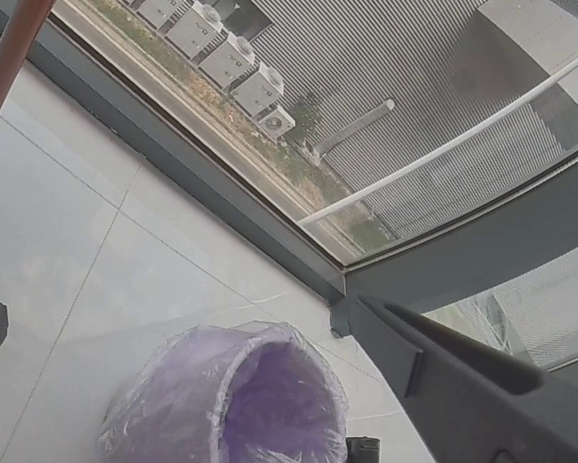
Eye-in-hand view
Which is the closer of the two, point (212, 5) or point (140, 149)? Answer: Point (212, 5).
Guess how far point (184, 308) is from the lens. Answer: 63.1 cm.
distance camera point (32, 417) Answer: 38.5 cm.
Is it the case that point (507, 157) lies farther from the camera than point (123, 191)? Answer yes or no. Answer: Yes.
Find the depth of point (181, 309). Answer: 62.4 cm.
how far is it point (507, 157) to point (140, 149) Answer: 75.5 cm.
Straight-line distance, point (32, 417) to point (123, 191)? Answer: 37.4 cm.
